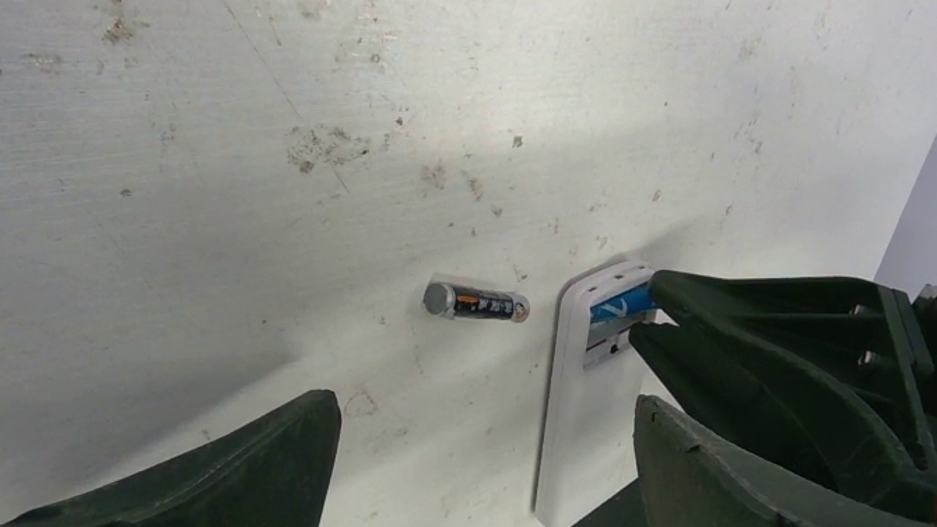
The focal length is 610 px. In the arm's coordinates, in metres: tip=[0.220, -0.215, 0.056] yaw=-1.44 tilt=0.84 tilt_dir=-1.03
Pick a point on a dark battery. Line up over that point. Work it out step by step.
Dark battery: pixel (453, 299)
Going straight down, the gripper lands at: (371, 327)
Gap right in the picture ≈ 0.026 m
Gap up in the picture ≈ 0.002 m
Picture right, in the arm's axes = (cos(yaw), sin(yaw)) = (cos(-1.44), sin(-1.44)) = (0.130, -0.991)
Picture up, in the arm's axes = (-sin(yaw), cos(yaw)) = (0.991, 0.130)
Move = gap right · picture right + gap up · picture up = 0.026 · (0.130, -0.991) + 0.002 · (0.991, 0.130) = (0.005, -0.026) m
New position = tip + move = (0.220, -0.215) + (0.005, -0.026) = (0.225, -0.241) m
Distance to move = √(0.005² + (-0.026)²) = 0.026 m
Lined up to begin with (within 0.02 m)? 0.026 ≥ 0.02, so no
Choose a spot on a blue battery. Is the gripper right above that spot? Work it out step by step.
Blue battery: pixel (630, 302)
Going straight down, the gripper lands at: (371, 327)
Gap right in the picture ≈ 0.110 m
Gap up in the picture ≈ -0.030 m (measured in the arm's xy plane; from this camera angle, the point appears above the landing spot)
Picture right, in the arm's axes = (cos(yaw), sin(yaw)) = (cos(-1.44), sin(-1.44)) = (0.130, -0.991)
Picture up, in the arm's axes = (-sin(yaw), cos(yaw)) = (0.991, 0.130)
Move = gap right · picture right + gap up · picture up = 0.110 · (0.130, -0.991) + (-0.030) · (0.991, 0.130) = (-0.015, -0.113) m
New position = tip + move = (0.220, -0.215) + (-0.015, -0.113) = (0.205, -0.328) m
Distance to move = √((-0.015)² + (-0.113)²) = 0.114 m
Lined up (within 0.02 m)? 0.114 ≥ 0.02, so no
